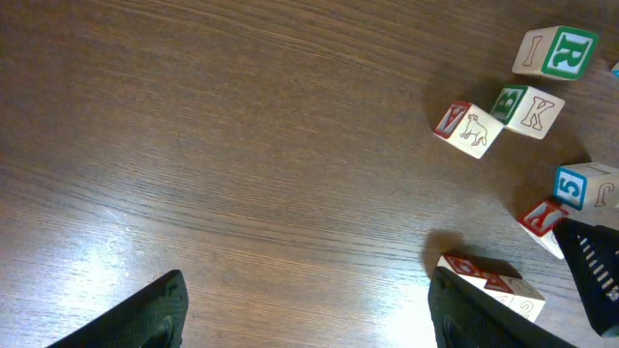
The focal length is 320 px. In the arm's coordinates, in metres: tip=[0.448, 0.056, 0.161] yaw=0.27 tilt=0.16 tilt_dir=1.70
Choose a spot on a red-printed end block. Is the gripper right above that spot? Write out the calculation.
Red-printed end block: at (455, 115)
Going straight down, the gripper lands at: (305, 156)
Gap right in the picture ≈ 0.111 m
Gap up in the picture ≈ 0.036 m
Picture right, in the arm's axes = (cos(yaw), sin(yaw)) = (cos(0.27), sin(0.27)) = (0.964, 0.267)
Picture up, in the arm's axes = (-sin(yaw), cos(yaw)) = (-0.267, 0.964)
Move = gap right × picture right + gap up × picture up = 0.111 × (0.964, 0.267) + 0.036 × (-0.267, 0.964) = (0.097, 0.064) m
Goal = tip + move = (0.448, 0.056) + (0.097, 0.064) = (0.545, 0.120) m
Distance to move = √(0.097² + 0.064²) = 0.116 m
Lined up (within 0.02 m)? 0.116 ≥ 0.02, so no
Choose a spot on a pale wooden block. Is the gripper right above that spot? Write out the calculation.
Pale wooden block: at (469, 129)
Going straight down, the gripper lands at: (305, 156)
Gap right in the picture ≈ 0.117 m
Gap up in the picture ≈ 0.028 m
Picture right, in the arm's axes = (cos(yaw), sin(yaw)) = (cos(0.27), sin(0.27)) = (0.964, 0.267)
Picture up, in the arm's axes = (-sin(yaw), cos(yaw)) = (-0.267, 0.964)
Move = gap right × picture right + gap up × picture up = 0.117 × (0.964, 0.267) + 0.028 × (-0.267, 0.964) = (0.105, 0.058) m
Goal = tip + move = (0.448, 0.056) + (0.105, 0.058) = (0.553, 0.114) m
Distance to move = √(0.105² + 0.058²) = 0.120 m
Lined up (within 0.02 m)? 0.120 ≥ 0.02, so no
